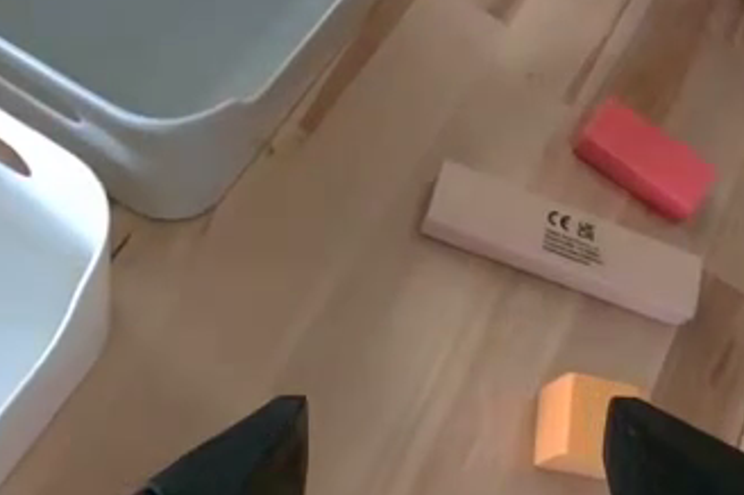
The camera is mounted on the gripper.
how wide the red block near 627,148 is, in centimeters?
3.1 cm.

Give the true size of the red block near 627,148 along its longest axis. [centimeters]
6.0 cm.

